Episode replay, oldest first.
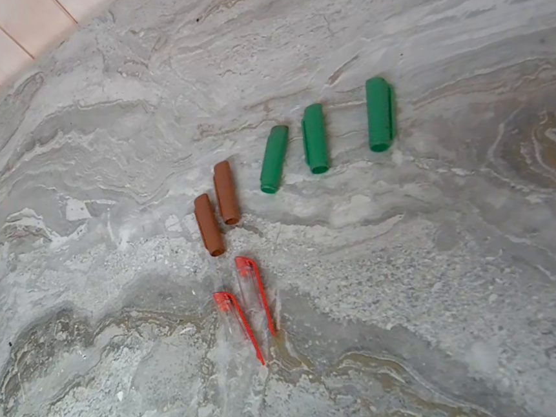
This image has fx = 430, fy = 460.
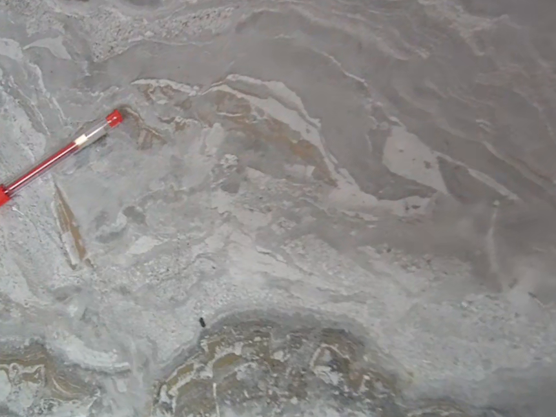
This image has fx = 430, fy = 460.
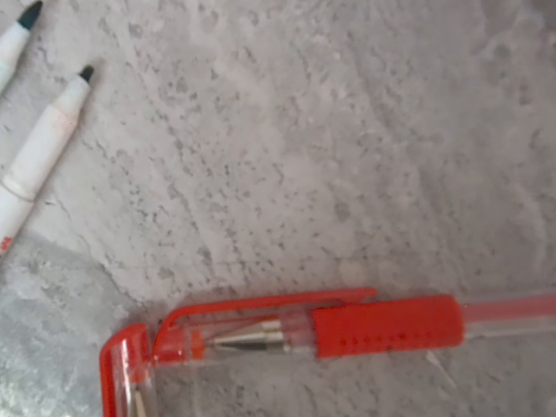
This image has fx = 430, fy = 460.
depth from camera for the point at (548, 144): The point at (548, 144) sits about 4.5 in away.
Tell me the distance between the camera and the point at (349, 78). About 4.2 in.
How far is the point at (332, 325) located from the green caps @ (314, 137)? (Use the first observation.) It's about 4.3 in.
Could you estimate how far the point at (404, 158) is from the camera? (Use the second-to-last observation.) That's 9.4 in.
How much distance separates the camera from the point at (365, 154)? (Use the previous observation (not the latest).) Around 9.4 in.
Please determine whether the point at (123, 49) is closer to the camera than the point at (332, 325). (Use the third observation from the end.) no
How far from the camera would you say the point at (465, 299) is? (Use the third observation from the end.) The depth is 9.4 in.
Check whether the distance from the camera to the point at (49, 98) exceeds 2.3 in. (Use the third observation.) yes
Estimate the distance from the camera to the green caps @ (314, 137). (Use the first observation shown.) It's roughly 11.4 in from the lens.
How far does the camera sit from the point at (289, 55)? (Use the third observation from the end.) 13.1 in from the camera.
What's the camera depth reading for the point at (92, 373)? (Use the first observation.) The camera is 11.5 in from the point at (92, 373).
